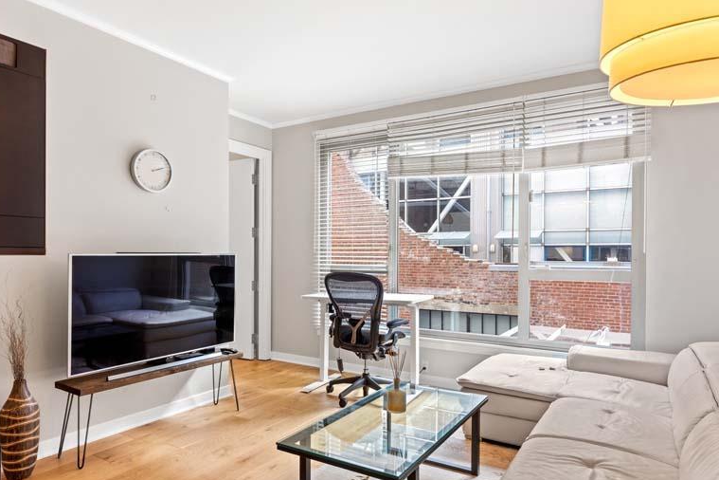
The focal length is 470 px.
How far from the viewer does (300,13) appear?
294cm

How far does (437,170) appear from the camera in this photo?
170 inches

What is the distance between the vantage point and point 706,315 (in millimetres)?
3216

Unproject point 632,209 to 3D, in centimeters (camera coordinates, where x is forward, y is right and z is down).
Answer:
(354, 202, -23)

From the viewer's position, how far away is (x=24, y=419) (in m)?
2.51

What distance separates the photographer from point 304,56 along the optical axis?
3.57 m

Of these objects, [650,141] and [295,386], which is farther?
[295,386]

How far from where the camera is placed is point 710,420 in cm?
170

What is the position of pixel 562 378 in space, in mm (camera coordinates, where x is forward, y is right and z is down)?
(3010, 1292, 880)

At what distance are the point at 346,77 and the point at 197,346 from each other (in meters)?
2.43

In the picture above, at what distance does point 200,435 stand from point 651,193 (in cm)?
357

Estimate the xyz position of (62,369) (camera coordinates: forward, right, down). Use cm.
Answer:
(291, -184, 80)

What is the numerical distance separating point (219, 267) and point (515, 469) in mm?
2454

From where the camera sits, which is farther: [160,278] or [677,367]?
[160,278]

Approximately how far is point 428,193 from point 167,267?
2.42 meters

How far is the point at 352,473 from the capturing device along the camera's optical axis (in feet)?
8.44

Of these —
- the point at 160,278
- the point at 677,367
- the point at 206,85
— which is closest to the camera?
the point at 677,367

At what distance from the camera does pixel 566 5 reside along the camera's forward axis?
111 inches

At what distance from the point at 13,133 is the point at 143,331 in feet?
6.68

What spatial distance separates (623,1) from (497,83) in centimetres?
299

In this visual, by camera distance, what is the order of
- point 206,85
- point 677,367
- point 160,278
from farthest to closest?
point 206,85 > point 160,278 > point 677,367

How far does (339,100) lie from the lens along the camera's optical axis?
4558 mm

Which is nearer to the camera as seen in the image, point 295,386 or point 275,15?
point 275,15
